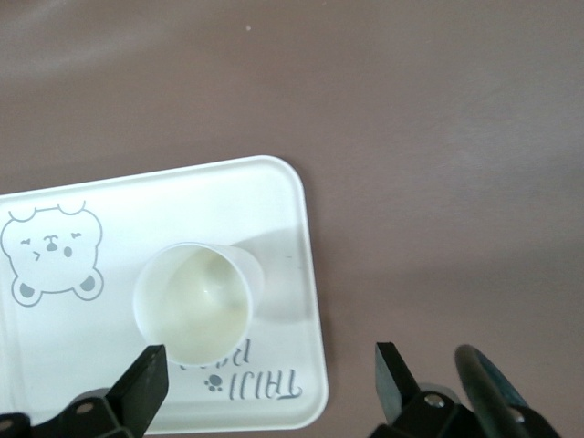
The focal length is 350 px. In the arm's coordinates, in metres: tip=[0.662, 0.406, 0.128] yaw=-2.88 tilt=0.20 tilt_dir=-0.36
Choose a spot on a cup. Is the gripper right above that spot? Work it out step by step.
Cup: at (197, 291)
Where the gripper would land: (303, 293)
Offset right in the picture: about -0.091 m
Offset up in the picture: about 0.000 m
Picture right, in the arm's axes = (cos(yaw), sin(yaw)) = (cos(-2.88), sin(-2.88)) = (-0.966, -0.259)
Picture up, in the arm's axes = (-sin(yaw), cos(yaw)) = (0.259, -0.966)
Move = offset right * picture right + offset up * picture up = -0.091 * (-0.966, -0.259) + 0.000 * (0.259, -0.966) = (0.088, 0.024) m
Goal = tip + move = (0.662, 0.406) + (0.088, 0.024) = (0.750, 0.430) m
Length of the move = sqrt(0.088^2 + 0.024^2) = 0.091 m
Lined up (within 0.02 m)? 0.091 >= 0.02, so no
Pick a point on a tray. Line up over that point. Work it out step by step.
Tray: at (78, 242)
Where the gripper would land: (303, 293)
Offset right in the picture: about -0.207 m
Offset up in the picture: about 0.042 m
Picture right, in the arm's axes = (cos(yaw), sin(yaw)) = (cos(-2.88), sin(-2.88)) = (-0.966, -0.259)
Picture up, in the arm's axes = (-sin(yaw), cos(yaw)) = (0.259, -0.966)
Move = offset right * picture right + offset up * picture up = -0.207 * (-0.966, -0.259) + 0.042 * (0.259, -0.966) = (0.211, 0.013) m
Goal = tip + move = (0.662, 0.406) + (0.211, 0.013) = (0.873, 0.419) m
Length of the move = sqrt(0.211^2 + 0.013^2) = 0.211 m
Lined up before moving (within 0.02 m)? 0.211 >= 0.02, so no
